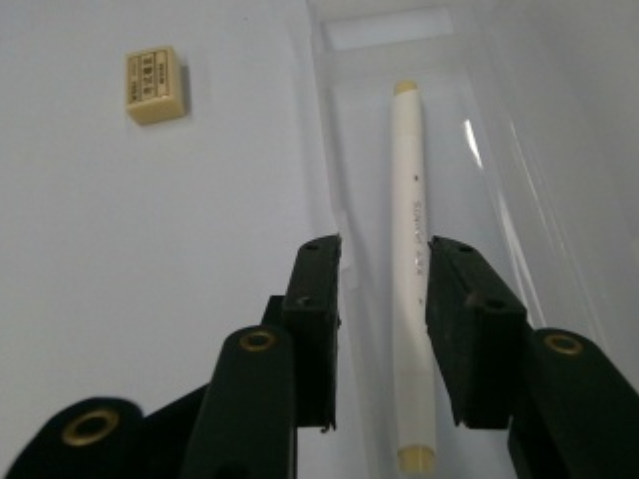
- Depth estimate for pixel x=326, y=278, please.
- Roughly 3.2 inches.
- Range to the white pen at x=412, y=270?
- Estimated at 6.1 inches.
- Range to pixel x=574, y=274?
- 6.1 inches from the camera.
